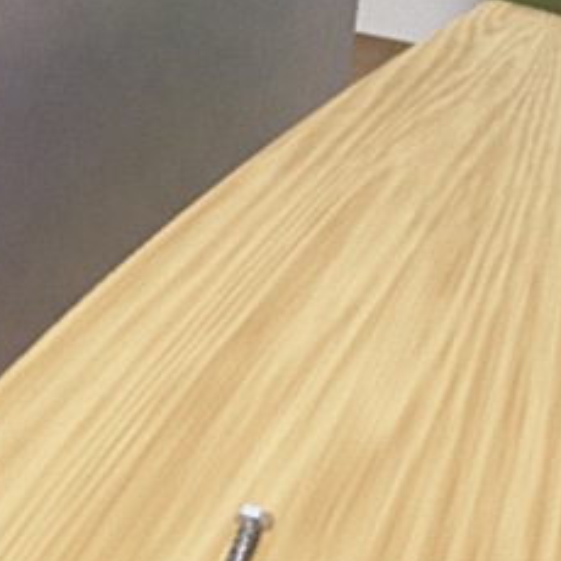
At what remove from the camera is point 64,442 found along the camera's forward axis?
0.289 metres

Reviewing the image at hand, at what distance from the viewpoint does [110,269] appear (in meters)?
0.995

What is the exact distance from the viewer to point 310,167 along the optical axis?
0.533m

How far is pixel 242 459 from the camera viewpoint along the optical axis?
11.16 inches

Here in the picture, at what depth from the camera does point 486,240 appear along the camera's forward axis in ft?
1.484

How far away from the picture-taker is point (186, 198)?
3.787ft

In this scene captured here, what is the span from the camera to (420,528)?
0.833 feet

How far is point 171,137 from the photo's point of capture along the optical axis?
1.048 meters
